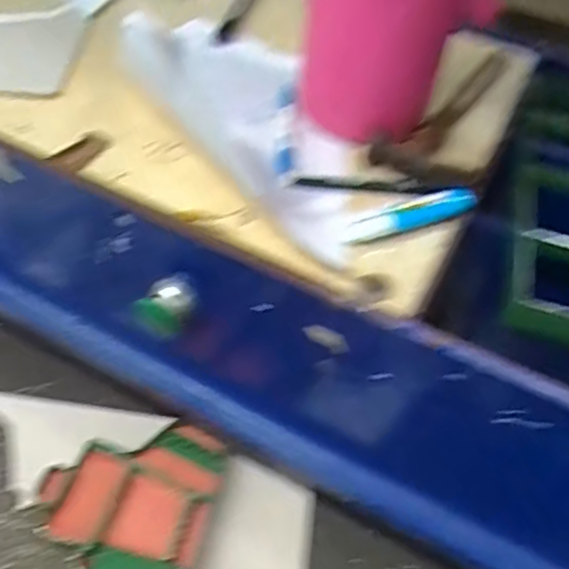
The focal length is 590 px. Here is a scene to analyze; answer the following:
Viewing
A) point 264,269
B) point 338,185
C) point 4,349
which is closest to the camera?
point 264,269

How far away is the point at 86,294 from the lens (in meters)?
0.559

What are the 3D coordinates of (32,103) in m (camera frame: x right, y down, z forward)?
(-0.223, -0.161, 0.526)

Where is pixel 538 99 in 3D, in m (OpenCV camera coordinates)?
(0.233, -0.170, 0.546)

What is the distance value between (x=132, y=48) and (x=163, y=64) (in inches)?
2.61

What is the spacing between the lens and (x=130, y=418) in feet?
2.169

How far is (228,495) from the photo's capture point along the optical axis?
592 mm

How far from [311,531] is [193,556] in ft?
0.393

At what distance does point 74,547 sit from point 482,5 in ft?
1.928

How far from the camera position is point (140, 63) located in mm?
453

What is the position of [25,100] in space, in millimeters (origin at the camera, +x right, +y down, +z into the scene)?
(-231, -163, 528)

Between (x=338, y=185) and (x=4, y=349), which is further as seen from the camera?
(x=4, y=349)

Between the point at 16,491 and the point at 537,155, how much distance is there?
23.50 inches

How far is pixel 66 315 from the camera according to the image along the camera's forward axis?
61.2 centimetres

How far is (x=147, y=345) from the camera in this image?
552 millimetres

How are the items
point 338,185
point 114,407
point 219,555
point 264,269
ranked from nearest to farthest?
point 264,269, point 338,185, point 219,555, point 114,407

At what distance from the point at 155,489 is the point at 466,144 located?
17.39 inches

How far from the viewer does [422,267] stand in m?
0.423

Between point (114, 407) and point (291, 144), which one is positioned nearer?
point (291, 144)

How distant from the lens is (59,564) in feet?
1.873

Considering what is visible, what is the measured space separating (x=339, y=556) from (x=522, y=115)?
1.491 feet

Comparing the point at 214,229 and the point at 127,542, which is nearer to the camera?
the point at 214,229

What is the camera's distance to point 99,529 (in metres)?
0.566
